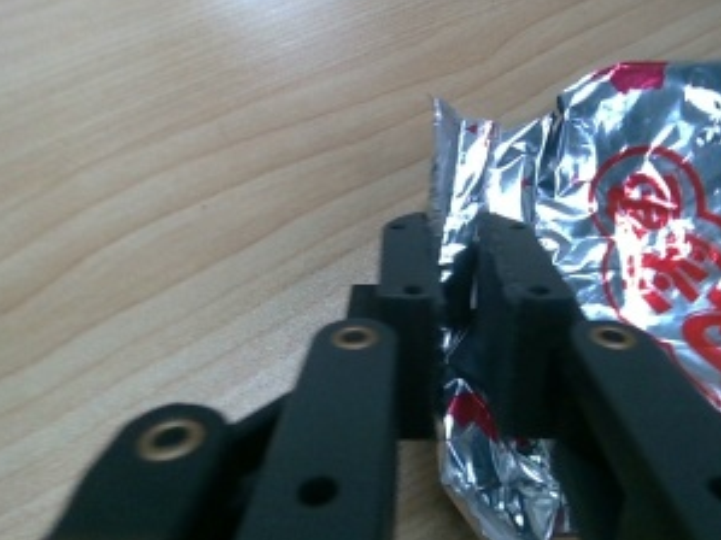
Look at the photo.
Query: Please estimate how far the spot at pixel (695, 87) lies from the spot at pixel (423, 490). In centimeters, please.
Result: 9.4 centimeters
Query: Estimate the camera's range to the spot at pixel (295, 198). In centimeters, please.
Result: 12.9 centimeters
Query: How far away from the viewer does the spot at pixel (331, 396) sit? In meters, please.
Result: 0.064 meters
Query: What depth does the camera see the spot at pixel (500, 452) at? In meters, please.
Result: 0.082 meters
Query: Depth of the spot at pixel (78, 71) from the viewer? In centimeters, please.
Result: 16.1 centimeters
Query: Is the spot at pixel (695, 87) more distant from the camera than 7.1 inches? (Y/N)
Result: N
